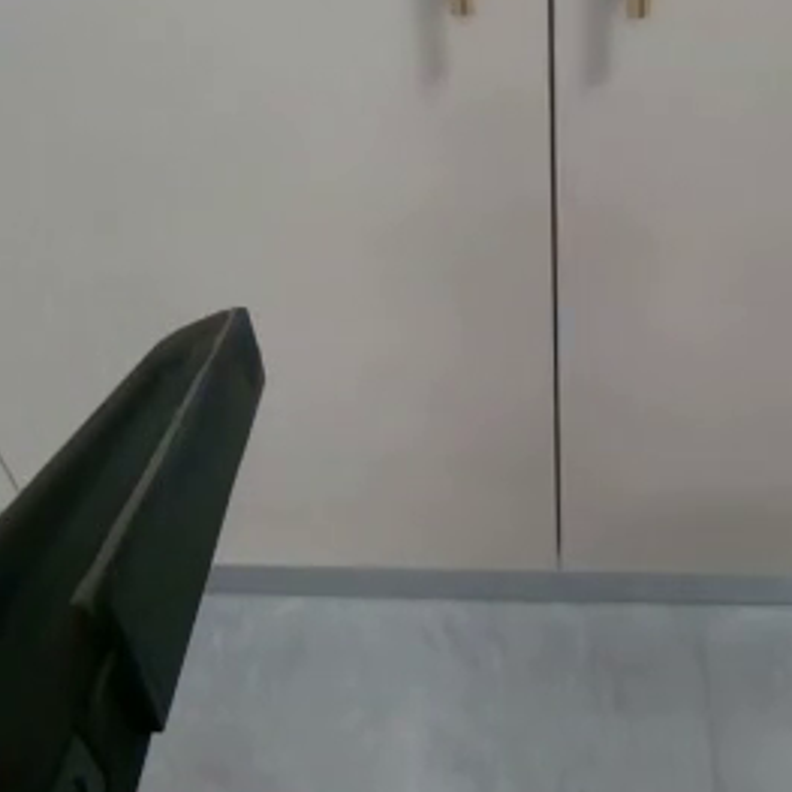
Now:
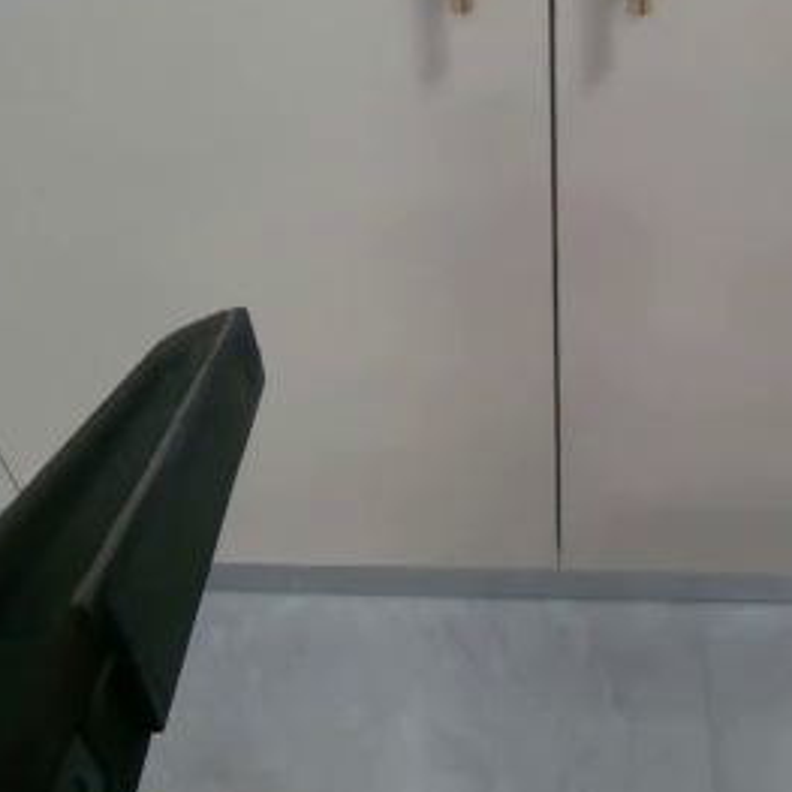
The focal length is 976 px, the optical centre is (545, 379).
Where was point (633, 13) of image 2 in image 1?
[632, 17]
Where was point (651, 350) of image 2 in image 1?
[651, 353]
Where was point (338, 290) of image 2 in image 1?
[338, 293]
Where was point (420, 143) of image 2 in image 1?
[419, 146]
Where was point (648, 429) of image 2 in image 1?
[648, 431]
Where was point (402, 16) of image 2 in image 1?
[401, 20]
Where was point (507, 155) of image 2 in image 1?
[506, 158]
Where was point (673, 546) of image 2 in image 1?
[672, 548]
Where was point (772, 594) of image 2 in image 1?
[771, 596]
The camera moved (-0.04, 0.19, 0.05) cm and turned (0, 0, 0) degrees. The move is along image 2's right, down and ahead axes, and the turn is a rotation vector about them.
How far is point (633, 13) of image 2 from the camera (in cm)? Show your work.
Match in image 1: (632, 17)
Lens distortion: small
Corrected for the turn = (632, 17) rotated by (0, 0, 0) degrees = (632, 17)
Parallax in y = 17 - 13 = 4 px, too small to triangulate
Estimated depth ~ 44.8 cm
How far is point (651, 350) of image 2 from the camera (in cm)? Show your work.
Match in image 1: (651, 353)
Lens distortion: small
Corrected for the turn = (651, 353) rotated by (0, 0, 0) degrees = (651, 353)
Parallax in y = 353 - 350 = 3 px, too small to triangulate
Estimated depth ~ 60.4 cm
